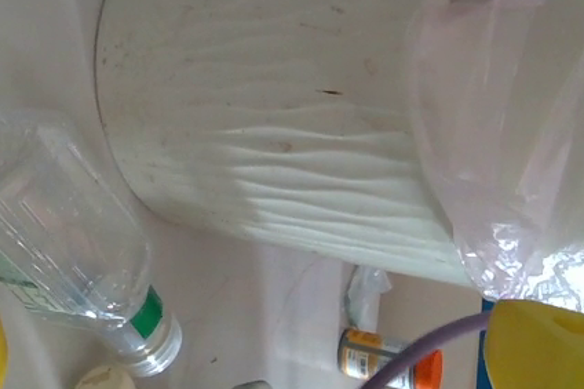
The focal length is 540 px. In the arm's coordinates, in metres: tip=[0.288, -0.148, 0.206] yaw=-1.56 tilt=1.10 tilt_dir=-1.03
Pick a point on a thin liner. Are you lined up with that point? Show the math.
Thin liner: at (544, 73)
Spot straight below the gripper: left of the image
Offset right in the image ≈ 0.107 m
Offset up in the image ≈ 0.051 m
Image right, in the arm's axes = (cos(yaw), sin(yaw)) = (cos(-1.56), sin(-1.56)) = (0.011, -1.000)
Image up, in the arm's axes = (-sin(yaw), cos(yaw)) = (1.000, 0.011)
Move = offset right · image right + offset up · image up = 0.107 · (0.011, -1.000) + 0.051 · (1.000, 0.011) = (0.052, -0.106) m
Goal = tip + move = (0.288, -0.148) + (0.052, -0.106) = (0.340, -0.254) m
Distance to move = √(0.052² + (-0.106)²) = 0.118 m
Lined up (within 0.02 m)? 0.118 ≥ 0.02, so no
